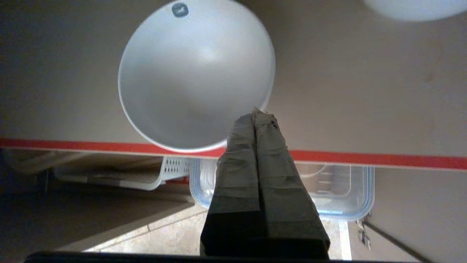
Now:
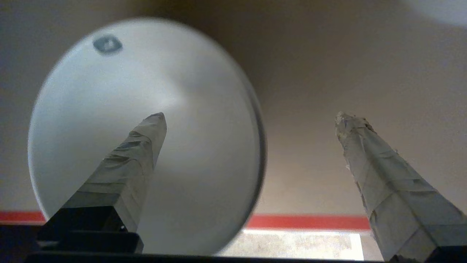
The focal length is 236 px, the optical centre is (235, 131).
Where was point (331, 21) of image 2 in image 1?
[321, 22]
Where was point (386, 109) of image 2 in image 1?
[356, 82]
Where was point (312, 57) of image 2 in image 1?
[307, 45]
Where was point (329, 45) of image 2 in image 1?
[319, 38]
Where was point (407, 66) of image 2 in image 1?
[371, 54]
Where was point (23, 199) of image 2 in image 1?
[79, 134]
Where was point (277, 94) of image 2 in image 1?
[280, 68]
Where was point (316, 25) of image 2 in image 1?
[311, 24]
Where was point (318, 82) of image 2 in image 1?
[310, 61]
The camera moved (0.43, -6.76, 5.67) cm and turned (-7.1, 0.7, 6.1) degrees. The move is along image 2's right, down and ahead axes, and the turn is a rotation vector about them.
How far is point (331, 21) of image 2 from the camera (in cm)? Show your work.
Same point in image 1: (321, 22)
Lens distortion: small
Corrected for the turn = (321, 22) rotated by (7.1, -0.7, -6.1) degrees = (309, -24)
Parallax in y = -24 − 21 = -45 px
Pixels from centre = -24 − 131 = -155 px
Depth = (focal length × move down − pixels from centre × move ahead) ÷ parallax = (236 × (-6.76) − (-155) × 5.67) ÷ (-45) = (-1595.36 − (-878.85)) ÷ (-45) = -716.51 ÷ (-45) = 15.9 cm
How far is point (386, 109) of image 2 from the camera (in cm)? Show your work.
Same point in image 1: (356, 82)
Lens distortion: small
Corrected for the turn = (356, 82) rotated by (7.1, -0.7, -6.1) degrees = (349, 38)
Parallax in y = 38 − 109 = -71 px
Pixels from centre = 38 − 131 = -93 px
Depth = (focal length × move down − pixels from centre × move ahead) ÷ parallax = (236 × (-6.76) − (-93) × 5.67) ÷ (-71) = (-1595.36 − (-527.31)) ÷ (-71) = -1068.05 ÷ (-71) = 15.0 cm
